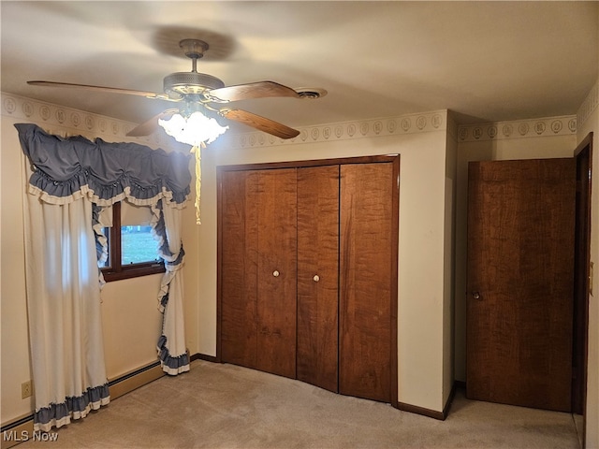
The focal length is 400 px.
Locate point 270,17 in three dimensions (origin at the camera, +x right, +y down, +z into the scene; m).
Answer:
(-0.12, -0.81, 1.57)

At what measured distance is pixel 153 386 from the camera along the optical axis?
11.8 feet

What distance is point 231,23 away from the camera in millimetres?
1637

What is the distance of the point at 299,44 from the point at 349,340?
249 cm

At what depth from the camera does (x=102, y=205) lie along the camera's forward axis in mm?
3186

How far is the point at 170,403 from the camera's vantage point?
10.8 feet

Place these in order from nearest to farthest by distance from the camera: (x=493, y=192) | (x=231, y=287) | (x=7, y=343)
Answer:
(x=7, y=343), (x=493, y=192), (x=231, y=287)

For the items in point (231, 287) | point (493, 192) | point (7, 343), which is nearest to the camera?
point (7, 343)

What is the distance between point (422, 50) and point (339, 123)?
159 centimetres

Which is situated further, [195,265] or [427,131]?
[195,265]

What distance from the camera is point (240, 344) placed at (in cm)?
405

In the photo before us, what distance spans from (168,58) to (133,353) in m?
2.67

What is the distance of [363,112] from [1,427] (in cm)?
333

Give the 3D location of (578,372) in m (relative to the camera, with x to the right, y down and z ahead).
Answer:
(2.18, 1.16, 3.13)

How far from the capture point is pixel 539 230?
322cm

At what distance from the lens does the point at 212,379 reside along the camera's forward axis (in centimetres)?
377

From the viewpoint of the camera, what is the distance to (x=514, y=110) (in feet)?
9.94

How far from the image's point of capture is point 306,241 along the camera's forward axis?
12.0 feet

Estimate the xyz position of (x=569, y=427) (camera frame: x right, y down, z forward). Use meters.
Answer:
(2.00, 1.50, 2.97)

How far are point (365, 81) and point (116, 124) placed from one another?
7.21ft

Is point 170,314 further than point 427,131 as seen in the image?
Yes

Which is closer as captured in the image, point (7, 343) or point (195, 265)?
point (7, 343)

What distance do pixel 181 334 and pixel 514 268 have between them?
3.03m
